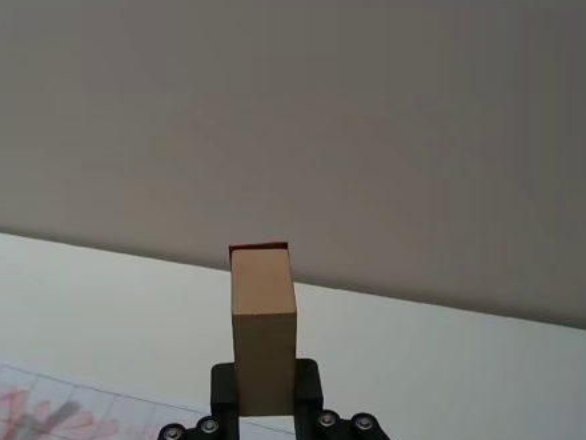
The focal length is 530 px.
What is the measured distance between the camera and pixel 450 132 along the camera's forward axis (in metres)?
0.366

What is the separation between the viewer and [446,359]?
38.8cm

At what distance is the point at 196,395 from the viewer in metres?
0.367

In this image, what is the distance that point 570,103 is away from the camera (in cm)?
33.9

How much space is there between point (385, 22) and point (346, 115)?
6.7 cm

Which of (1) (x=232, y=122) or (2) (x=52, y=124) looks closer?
(1) (x=232, y=122)

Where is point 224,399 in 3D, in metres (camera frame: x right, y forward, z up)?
(-0.020, 0.153, -0.053)

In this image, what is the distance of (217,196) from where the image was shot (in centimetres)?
44.3

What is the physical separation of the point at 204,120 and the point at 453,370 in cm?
26.4

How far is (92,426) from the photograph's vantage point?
0.354 metres

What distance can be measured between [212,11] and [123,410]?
290 mm

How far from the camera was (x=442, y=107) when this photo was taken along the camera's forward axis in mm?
360

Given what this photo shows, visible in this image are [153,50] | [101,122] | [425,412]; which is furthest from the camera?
[101,122]

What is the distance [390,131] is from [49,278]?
330mm

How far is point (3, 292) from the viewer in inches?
18.05

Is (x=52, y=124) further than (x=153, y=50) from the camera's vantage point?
Yes

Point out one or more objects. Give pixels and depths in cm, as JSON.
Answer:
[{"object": "stamp", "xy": [264, 318], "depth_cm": 14.9}]

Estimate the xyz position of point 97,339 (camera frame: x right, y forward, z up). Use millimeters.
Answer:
(-159, 411, -97)
